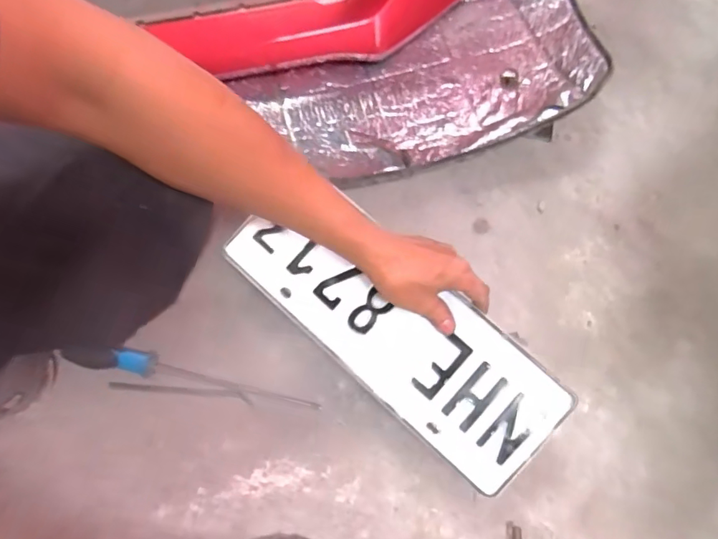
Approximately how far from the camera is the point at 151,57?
285mm

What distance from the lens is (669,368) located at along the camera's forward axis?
584 mm

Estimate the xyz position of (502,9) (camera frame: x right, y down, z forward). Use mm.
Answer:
(215, -390, 735)

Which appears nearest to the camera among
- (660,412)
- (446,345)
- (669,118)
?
(446,345)

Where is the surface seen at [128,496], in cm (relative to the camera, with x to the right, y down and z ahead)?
(-25.8, 25.5, 54.9)

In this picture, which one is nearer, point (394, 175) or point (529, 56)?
point (394, 175)

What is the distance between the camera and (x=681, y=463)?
54.8 centimetres

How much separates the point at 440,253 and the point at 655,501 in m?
0.376

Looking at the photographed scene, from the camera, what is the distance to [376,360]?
516 mm

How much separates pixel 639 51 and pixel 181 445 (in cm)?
81.9

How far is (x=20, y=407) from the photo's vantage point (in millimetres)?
544

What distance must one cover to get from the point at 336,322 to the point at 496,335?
0.167 metres

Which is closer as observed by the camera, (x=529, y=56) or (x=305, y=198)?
(x=305, y=198)

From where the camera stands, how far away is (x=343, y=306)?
1.723ft

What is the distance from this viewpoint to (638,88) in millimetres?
704

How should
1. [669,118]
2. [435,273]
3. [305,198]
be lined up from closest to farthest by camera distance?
[305,198], [435,273], [669,118]

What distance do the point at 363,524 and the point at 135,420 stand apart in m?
0.283

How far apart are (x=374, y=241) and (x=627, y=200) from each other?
423 mm

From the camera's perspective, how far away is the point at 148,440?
0.560 m

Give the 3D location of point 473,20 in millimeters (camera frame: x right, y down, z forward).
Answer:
(170, -370, 730)

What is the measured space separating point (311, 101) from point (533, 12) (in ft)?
1.182

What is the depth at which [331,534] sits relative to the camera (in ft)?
1.735

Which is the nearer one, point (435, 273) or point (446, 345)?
point (435, 273)
